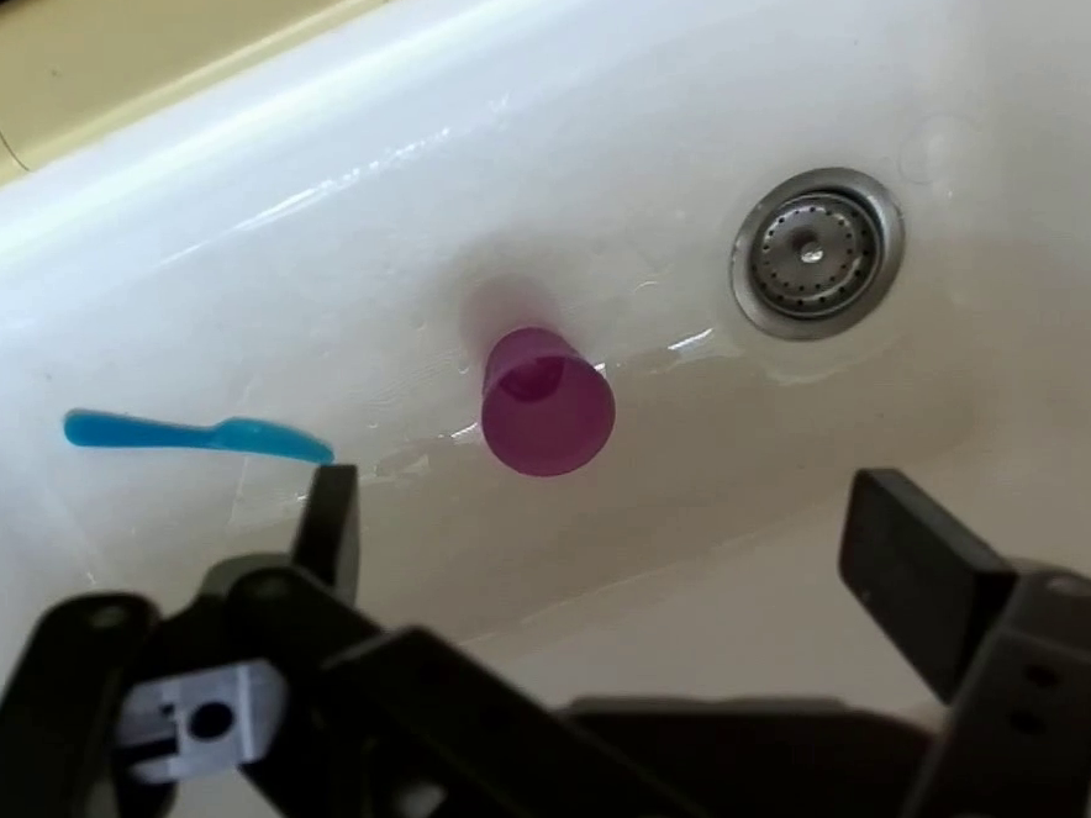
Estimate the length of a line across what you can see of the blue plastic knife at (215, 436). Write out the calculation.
Real size ≈ 17.3 cm
Endpoints: (63, 424), (330, 446)
Size in pixels = √((330 - 63)² + (446 - 424)²) = 268 px
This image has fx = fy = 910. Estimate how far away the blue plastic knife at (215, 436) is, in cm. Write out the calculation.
Distance = focal length · real size / size in pixels = 910 · 17.3 / 268 = 58.7 cm
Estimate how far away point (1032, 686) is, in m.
0.089
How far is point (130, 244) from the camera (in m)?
0.545
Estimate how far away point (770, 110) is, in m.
0.539
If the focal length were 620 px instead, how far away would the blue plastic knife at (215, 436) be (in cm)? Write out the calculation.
Distance = focal length · real size / size in pixels = 620 · 17.3 / 268 = 40.0 cm
